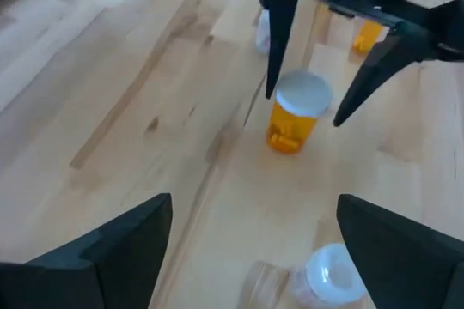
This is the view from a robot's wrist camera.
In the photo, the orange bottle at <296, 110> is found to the right of the gripper.
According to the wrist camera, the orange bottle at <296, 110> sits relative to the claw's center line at 1.7cm up.
